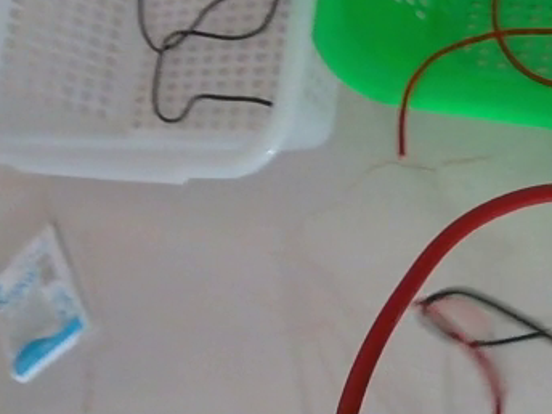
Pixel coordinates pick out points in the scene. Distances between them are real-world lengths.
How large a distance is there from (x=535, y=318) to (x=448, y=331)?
48 mm

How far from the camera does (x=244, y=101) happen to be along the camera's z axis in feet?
1.428

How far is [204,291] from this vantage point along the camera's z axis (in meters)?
0.443

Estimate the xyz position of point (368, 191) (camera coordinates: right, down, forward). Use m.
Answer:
(0.057, -0.009, 0.382)

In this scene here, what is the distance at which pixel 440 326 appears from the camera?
34.4 centimetres

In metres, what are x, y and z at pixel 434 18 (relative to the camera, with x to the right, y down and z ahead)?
(0.091, -0.108, 0.357)

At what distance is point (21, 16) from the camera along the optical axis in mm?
455

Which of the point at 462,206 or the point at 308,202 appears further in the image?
the point at 308,202

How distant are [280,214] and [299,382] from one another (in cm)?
10.8

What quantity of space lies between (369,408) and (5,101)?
316mm

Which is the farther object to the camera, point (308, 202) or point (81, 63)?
point (81, 63)

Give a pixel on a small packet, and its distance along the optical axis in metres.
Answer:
[37, 304], 0.530 metres

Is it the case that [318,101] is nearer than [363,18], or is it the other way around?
[363,18]

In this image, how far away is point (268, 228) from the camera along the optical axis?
0.419 metres

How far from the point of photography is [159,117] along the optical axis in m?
0.472

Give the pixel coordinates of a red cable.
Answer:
(527, 198)

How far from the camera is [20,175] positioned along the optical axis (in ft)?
1.898

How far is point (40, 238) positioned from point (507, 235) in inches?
15.07

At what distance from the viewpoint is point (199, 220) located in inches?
17.86
